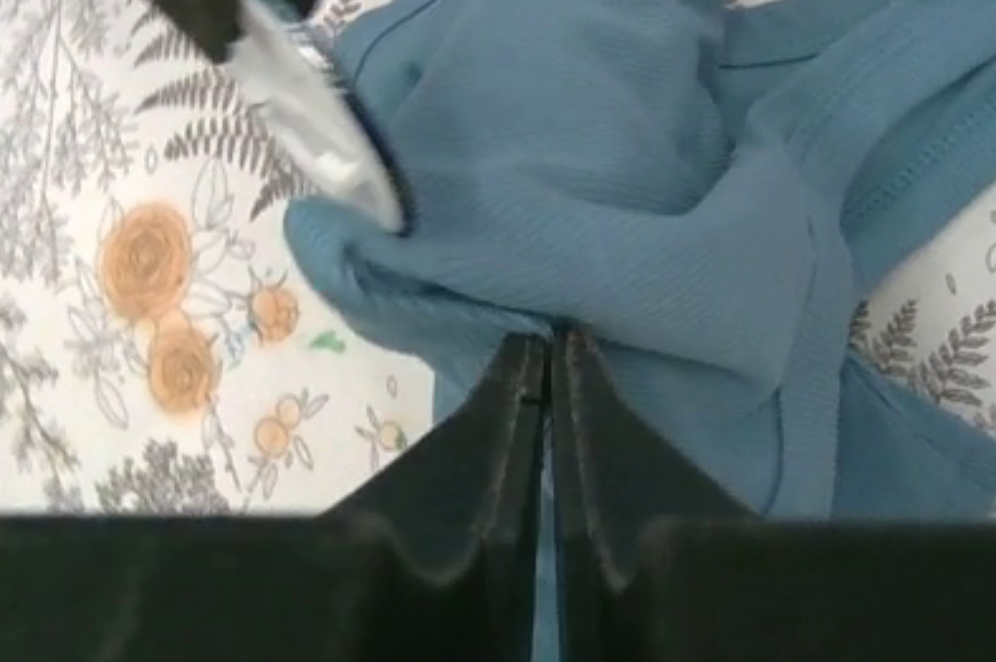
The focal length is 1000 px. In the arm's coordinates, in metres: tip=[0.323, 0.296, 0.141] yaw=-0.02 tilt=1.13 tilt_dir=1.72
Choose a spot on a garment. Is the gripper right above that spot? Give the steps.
Garment: pixel (648, 165)
Where the gripper would land: (710, 391)
Gap right in the image ~ 0.004 m
Gap up in the image ~ 0.041 m
Image right, in the arm's axes = (cos(yaw), sin(yaw)) = (cos(-0.02), sin(-0.02)) = (1.000, -0.020)
Image up, in the arm's axes = (-sin(yaw), cos(yaw)) = (0.020, 1.000)
Move = gap right * image right + gap up * image up = 0.004 * (1.000, -0.020) + 0.041 * (0.020, 1.000) = (0.005, 0.041) m
Target = tip + move = (0.323, 0.296) + (0.005, 0.041) = (0.328, 0.337) m
Distance to move = sqrt(0.005**2 + 0.041**2) = 0.041 m
Lined up (within 0.02 m)? 0.041 >= 0.02, so no
